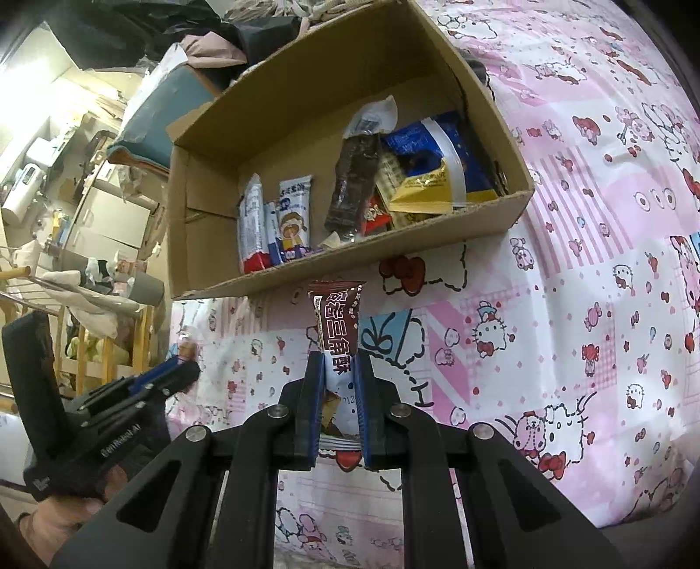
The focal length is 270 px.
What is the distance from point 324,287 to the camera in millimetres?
135

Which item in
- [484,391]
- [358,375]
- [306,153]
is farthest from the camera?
[306,153]

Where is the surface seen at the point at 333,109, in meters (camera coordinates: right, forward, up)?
(-0.006, 0.240, 0.194)

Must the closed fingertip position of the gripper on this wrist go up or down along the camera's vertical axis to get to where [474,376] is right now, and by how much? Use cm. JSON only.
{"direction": "down", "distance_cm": 2.0}

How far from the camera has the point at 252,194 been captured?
0.237m

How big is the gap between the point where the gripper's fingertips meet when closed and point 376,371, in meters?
0.078

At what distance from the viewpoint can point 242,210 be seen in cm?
25.1

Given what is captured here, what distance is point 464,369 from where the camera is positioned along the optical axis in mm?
163

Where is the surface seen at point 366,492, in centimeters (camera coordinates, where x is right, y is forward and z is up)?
(2.1, 16.3, -15.3)

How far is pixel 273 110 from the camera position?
0.228 meters

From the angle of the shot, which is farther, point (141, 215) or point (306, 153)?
point (141, 215)

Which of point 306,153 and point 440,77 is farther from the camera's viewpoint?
point 306,153

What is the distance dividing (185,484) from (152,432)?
0.372 ft

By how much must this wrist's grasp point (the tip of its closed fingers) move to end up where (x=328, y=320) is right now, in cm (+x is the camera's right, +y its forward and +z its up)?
(-0.6, -0.6, 2.3)

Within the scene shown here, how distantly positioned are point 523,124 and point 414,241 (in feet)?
0.566

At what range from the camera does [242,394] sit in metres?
0.260

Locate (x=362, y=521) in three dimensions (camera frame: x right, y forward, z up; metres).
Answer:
(0.019, 0.153, -0.180)

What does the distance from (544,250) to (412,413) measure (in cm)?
15.6

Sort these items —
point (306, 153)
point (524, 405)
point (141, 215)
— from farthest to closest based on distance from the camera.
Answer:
point (141, 215)
point (306, 153)
point (524, 405)

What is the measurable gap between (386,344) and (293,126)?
248 mm

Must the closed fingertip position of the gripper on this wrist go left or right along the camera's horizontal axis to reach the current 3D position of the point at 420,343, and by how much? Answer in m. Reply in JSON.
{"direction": "right", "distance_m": 0.057}

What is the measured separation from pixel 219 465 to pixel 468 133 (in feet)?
0.739

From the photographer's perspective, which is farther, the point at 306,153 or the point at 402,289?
the point at 306,153

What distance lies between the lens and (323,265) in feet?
0.573

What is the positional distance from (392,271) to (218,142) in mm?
241

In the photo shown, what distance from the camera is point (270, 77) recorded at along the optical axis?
17.9 cm

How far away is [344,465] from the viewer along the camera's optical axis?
7.14 inches
